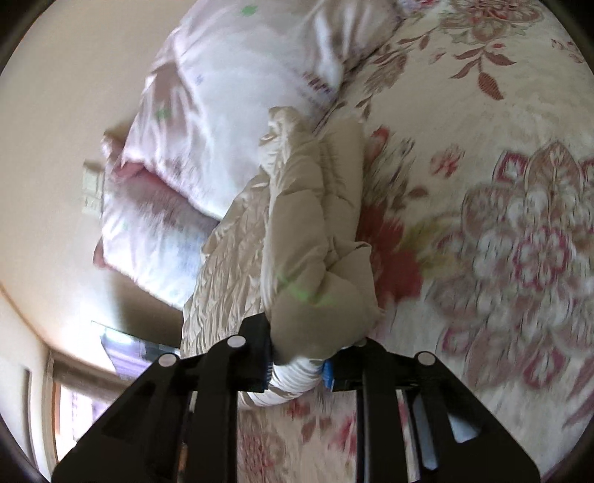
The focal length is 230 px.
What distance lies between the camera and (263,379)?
6.6 cm

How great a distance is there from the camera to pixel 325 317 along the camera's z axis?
8.3 centimetres

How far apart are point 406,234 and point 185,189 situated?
1.315ft

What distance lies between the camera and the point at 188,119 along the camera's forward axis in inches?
12.25

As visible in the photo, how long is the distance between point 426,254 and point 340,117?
0.24m

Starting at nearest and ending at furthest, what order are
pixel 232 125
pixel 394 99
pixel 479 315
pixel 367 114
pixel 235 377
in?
pixel 235 377, pixel 479 315, pixel 394 99, pixel 367 114, pixel 232 125

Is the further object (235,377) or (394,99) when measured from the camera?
(394,99)

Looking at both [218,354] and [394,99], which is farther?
[394,99]

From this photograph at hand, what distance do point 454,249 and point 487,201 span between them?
1.45 inches

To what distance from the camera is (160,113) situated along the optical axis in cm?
29.5

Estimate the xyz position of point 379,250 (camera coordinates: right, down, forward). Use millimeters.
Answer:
(66, 6, 168)

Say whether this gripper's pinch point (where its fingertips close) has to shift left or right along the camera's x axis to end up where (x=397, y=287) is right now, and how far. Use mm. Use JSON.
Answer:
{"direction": "right", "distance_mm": 69}

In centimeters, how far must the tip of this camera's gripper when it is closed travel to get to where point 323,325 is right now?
4.8

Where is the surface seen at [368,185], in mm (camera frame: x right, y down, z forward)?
(68, -54, 200)

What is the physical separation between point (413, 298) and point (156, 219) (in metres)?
0.50

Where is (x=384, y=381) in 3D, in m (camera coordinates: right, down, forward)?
(0.028, 0.043, 0.058)

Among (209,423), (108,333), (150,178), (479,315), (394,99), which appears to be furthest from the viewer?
(108,333)

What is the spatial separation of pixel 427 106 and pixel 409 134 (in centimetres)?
3.4

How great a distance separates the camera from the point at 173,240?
1.518 ft

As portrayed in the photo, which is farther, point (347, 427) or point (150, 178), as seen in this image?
point (150, 178)

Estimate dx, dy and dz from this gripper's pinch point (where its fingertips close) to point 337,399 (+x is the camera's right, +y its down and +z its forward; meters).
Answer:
(0.032, 0.086, 0.017)

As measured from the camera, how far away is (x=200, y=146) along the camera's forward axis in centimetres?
33.0

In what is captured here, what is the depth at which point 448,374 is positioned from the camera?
55 mm

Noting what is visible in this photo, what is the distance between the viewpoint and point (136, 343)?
80.7 centimetres

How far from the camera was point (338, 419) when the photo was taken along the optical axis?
136mm

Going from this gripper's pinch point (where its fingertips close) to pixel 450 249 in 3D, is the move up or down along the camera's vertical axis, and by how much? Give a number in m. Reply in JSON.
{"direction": "up", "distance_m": 0.033}

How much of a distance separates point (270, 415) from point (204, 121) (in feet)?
1.36
